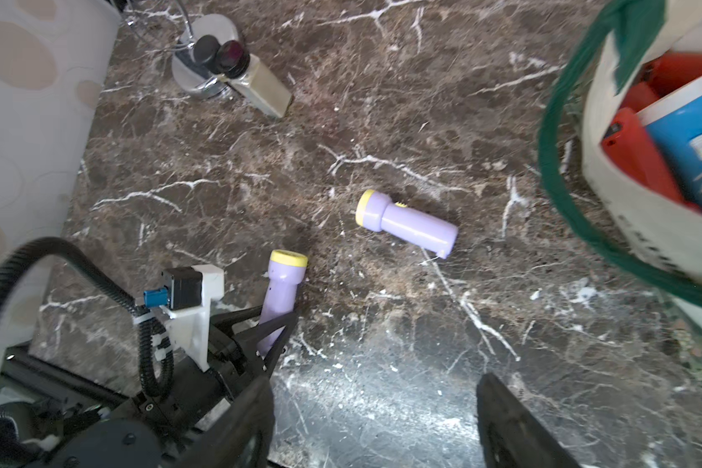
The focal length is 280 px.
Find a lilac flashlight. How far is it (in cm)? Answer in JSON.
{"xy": [419, 228], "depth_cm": 32.6}
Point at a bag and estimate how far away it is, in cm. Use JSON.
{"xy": [649, 27], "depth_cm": 13.9}
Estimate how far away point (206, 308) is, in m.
0.266
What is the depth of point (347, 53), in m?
0.434
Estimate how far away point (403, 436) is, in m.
0.327
